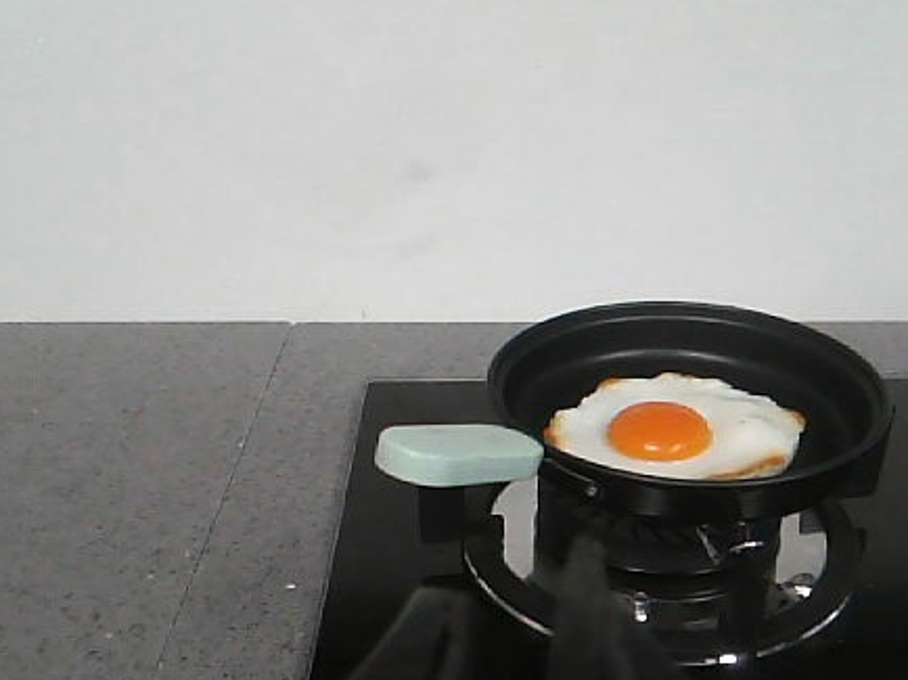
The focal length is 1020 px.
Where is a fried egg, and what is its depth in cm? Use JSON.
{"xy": [674, 429], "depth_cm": 41.6}
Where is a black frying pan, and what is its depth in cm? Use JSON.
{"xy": [842, 419], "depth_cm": 43.5}
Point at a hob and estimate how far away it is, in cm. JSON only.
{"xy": [423, 662], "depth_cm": 10.5}
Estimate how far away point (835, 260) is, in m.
0.704
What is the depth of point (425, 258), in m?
0.683
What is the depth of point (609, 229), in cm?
68.0
